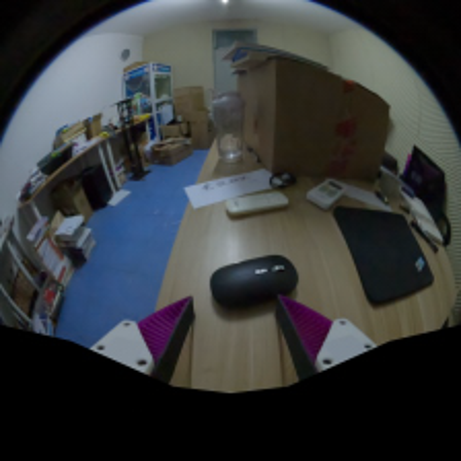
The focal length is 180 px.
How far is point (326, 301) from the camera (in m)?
0.188
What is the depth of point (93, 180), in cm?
142.3
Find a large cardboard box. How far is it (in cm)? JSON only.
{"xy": [299, 118], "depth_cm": 32.3}
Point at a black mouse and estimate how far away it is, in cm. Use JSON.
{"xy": [243, 285], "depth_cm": 18.1}
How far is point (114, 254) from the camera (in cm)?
116.5
